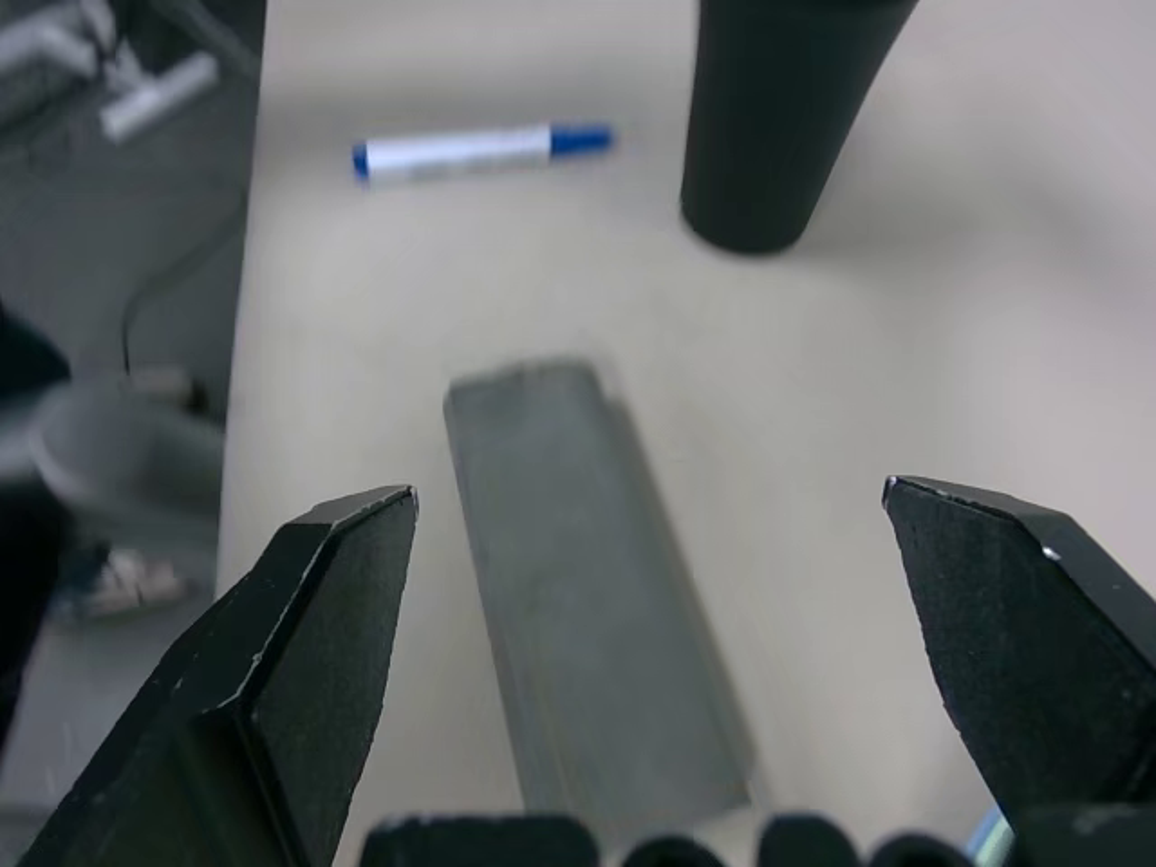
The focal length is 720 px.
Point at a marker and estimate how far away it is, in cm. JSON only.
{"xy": [524, 145], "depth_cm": 35.3}
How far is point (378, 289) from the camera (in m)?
0.311
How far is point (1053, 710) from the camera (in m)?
0.068
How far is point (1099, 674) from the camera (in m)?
0.063
